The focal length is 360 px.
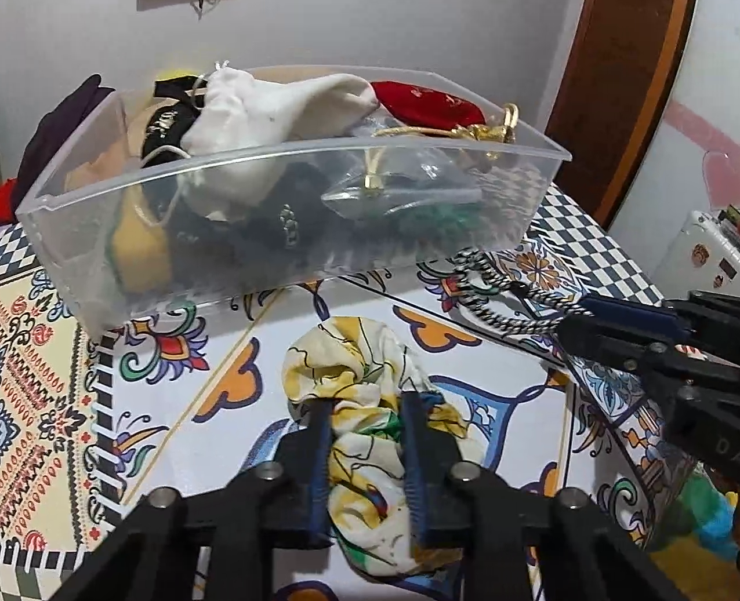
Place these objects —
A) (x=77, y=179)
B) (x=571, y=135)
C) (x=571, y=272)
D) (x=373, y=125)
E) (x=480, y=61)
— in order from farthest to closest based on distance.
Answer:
1. (x=571, y=135)
2. (x=480, y=61)
3. (x=571, y=272)
4. (x=373, y=125)
5. (x=77, y=179)

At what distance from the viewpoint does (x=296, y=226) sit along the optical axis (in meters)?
0.14

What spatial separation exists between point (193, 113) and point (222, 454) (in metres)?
0.16

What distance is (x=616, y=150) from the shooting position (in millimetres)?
1531

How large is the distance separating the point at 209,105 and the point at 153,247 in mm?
67

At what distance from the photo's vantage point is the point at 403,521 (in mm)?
87

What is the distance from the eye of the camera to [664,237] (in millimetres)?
932

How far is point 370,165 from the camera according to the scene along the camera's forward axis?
0.13m

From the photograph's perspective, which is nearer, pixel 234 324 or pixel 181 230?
pixel 181 230

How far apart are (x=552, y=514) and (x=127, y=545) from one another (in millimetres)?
90

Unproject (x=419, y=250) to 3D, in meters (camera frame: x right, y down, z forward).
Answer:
(0.026, -0.026, 0.184)

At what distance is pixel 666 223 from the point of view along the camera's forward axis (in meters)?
0.92

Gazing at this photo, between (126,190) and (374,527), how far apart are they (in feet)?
0.43

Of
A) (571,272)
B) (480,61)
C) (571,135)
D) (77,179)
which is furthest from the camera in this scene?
(571,135)

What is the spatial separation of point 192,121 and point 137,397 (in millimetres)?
133

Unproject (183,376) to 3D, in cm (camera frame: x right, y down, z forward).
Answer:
(-7.6, 3.1, 13.0)

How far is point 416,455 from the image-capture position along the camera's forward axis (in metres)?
0.09

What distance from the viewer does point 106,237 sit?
4.09 inches

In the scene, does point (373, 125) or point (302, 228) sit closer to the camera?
point (302, 228)

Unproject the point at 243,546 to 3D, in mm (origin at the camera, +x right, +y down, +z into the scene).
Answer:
(-24, 46, 52)

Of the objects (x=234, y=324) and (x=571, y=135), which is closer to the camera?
(x=234, y=324)

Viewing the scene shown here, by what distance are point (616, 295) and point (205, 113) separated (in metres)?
0.27

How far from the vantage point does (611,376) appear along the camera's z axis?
15.6 centimetres
